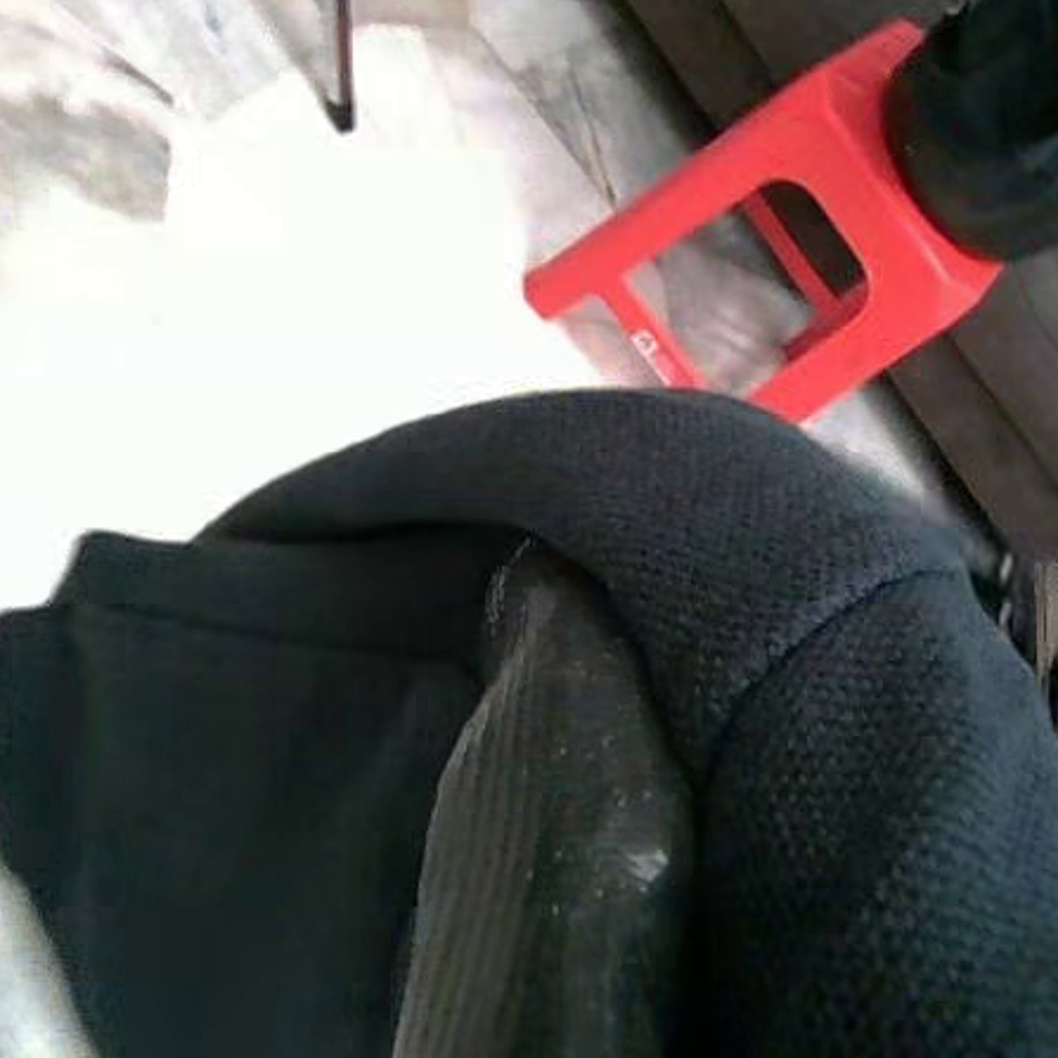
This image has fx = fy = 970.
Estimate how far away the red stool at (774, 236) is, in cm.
94.2
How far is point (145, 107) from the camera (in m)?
0.905
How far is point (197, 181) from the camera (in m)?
0.915
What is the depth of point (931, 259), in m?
0.865
